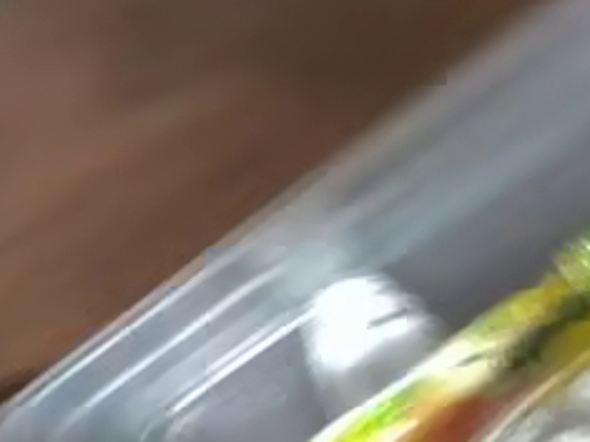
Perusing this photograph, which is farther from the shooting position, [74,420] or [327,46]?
[327,46]

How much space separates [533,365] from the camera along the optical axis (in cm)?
28.1

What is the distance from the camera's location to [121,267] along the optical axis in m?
0.353

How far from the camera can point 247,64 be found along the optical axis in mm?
363

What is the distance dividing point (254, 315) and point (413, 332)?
59 millimetres

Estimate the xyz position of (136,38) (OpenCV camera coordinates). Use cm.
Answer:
(-7.3, -8.3, 37.8)

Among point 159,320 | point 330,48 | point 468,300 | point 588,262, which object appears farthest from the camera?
point 330,48

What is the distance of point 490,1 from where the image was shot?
34.6 cm

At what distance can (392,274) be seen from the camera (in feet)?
1.059

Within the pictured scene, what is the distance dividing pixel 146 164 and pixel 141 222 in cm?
2.6

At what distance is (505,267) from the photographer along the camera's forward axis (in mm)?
315

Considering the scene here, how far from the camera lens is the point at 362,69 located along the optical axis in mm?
351

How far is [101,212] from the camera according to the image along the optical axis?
0.361 meters

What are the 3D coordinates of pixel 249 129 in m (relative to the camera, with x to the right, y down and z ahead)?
(-0.020, -0.039, 0.355)

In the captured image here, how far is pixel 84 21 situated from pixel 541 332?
0.247 meters

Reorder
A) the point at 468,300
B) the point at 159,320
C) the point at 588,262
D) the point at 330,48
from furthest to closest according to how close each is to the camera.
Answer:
the point at 330,48 → the point at 468,300 → the point at 588,262 → the point at 159,320

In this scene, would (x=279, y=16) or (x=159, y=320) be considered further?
(x=279, y=16)

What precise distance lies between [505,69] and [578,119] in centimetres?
3.3

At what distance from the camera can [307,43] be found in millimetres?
359

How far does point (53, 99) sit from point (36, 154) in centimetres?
2.7

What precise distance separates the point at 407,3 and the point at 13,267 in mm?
207

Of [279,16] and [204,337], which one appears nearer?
[204,337]

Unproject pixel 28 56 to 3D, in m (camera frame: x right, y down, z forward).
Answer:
(-0.128, -0.079, 0.388)
